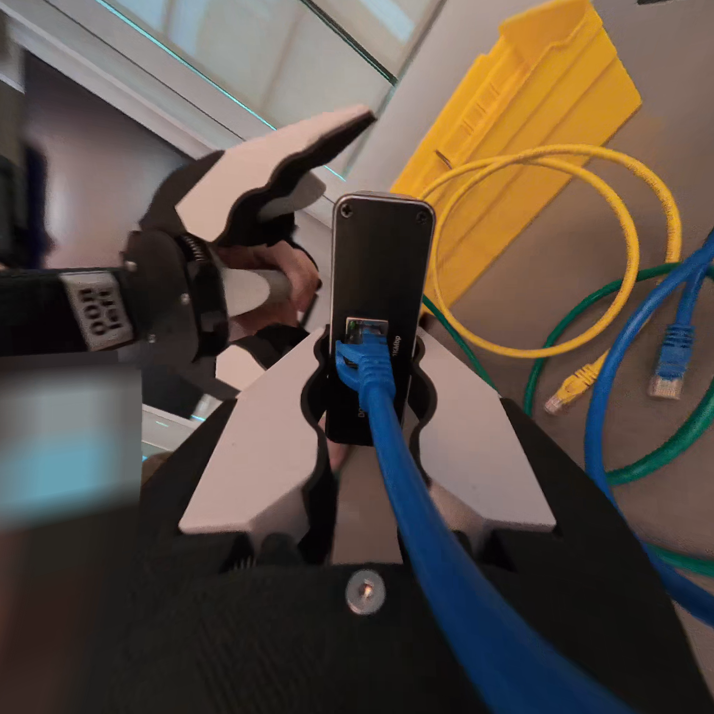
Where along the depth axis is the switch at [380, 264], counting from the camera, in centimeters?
About 9.6 centimeters.
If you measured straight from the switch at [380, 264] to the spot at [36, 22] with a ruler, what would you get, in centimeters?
About 309.4 centimeters.
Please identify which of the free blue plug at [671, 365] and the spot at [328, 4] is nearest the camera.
The free blue plug at [671, 365].
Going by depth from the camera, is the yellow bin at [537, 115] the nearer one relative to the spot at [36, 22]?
Yep.
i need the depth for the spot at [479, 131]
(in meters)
About 0.453 meters.
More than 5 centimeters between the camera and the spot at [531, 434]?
Yep.
